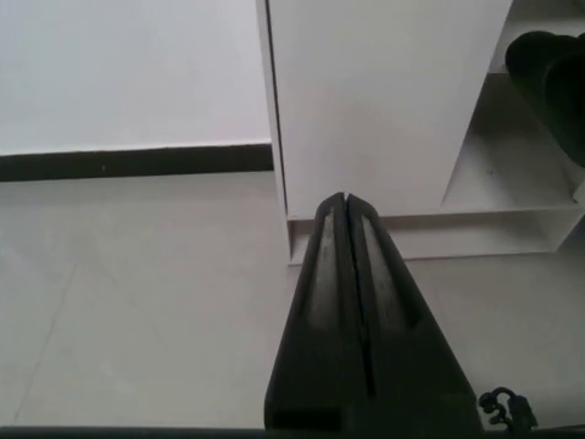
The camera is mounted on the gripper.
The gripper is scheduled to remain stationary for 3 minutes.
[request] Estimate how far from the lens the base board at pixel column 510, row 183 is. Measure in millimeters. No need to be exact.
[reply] 547 mm
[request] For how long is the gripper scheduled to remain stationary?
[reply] The gripper is scheduled to remain stationary for 3 minutes.
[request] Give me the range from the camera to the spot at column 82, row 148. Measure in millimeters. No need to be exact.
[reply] 711 mm
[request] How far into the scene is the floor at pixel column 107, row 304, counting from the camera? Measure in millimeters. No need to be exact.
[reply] 603 mm
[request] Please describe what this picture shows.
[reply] The picture shows a black gripper pointing towards a white cabinet with open shelving, which stands on a pale floor beside a white wall.
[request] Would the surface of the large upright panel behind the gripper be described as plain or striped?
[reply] Plain
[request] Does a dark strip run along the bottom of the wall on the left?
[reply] Yes, a dark strip runs along the bottom of the wall on the left.
